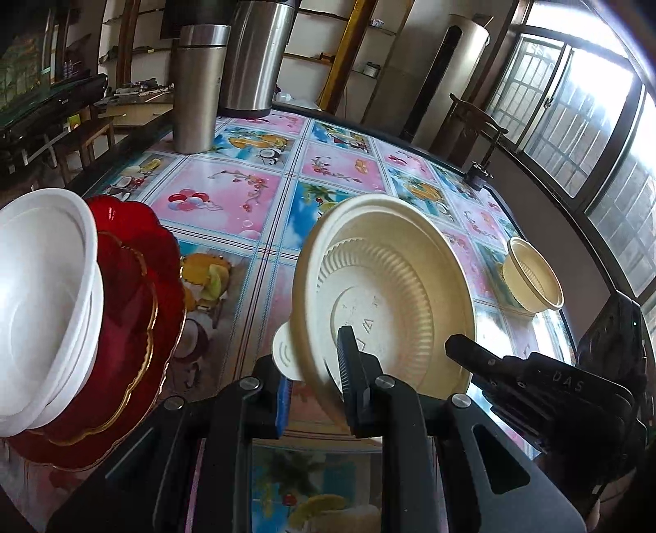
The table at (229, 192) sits 262 millimeters from the camera.
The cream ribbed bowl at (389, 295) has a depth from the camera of 184 millimeters.
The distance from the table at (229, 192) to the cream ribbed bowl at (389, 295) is 200 millimeters.
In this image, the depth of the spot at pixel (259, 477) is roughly 109 millimeters.
